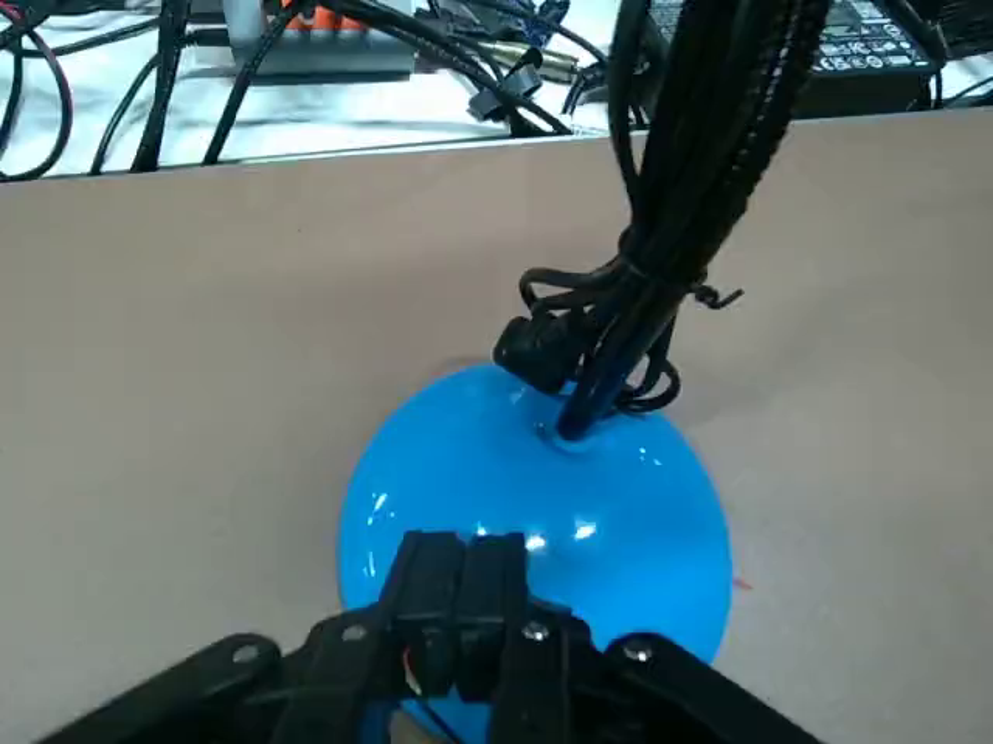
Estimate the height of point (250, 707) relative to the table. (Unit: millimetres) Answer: 106 mm
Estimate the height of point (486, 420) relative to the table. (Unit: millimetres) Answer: 15 mm
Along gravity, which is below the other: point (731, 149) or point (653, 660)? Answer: point (653, 660)
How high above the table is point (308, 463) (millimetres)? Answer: 0 mm
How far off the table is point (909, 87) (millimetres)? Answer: 15 mm
